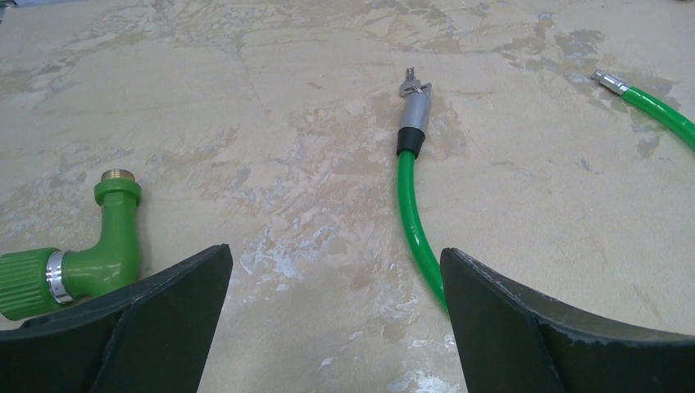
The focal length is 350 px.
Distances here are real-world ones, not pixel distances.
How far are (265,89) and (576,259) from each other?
28.1 centimetres

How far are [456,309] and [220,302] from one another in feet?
0.298

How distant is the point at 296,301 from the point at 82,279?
12.2 cm

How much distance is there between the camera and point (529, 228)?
252mm

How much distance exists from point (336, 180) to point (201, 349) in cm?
16.6

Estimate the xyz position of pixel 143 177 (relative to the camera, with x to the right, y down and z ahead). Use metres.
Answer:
(-0.158, -0.017, 0.263)

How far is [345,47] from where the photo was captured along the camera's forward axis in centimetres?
34.9

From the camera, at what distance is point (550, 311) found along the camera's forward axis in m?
0.083

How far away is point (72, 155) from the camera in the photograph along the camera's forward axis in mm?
271

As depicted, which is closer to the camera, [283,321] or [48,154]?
[283,321]

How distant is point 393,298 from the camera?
0.224 meters

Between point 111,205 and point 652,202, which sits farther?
point 652,202

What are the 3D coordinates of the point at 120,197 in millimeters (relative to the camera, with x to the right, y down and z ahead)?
(-152, -1, 229)

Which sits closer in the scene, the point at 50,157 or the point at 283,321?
the point at 283,321

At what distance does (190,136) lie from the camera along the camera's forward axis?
11.18 inches

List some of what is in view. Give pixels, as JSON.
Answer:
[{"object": "green cable", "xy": [408, 205]}]

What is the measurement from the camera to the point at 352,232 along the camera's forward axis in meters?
0.246

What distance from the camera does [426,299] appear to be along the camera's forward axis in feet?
0.735
